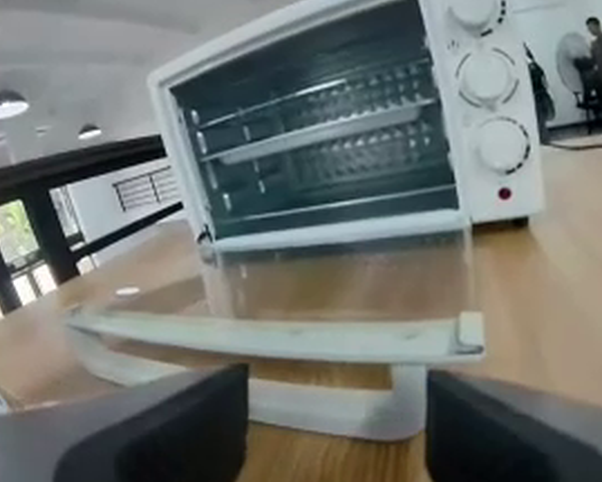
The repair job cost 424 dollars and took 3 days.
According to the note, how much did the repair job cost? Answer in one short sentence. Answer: The repair job cost 424 dollars.
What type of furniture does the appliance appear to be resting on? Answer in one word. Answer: Table
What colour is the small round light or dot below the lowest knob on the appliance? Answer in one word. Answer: Red
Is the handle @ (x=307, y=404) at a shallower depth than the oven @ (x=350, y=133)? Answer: yes
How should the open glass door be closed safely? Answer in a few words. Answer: Lift it gently by the handle
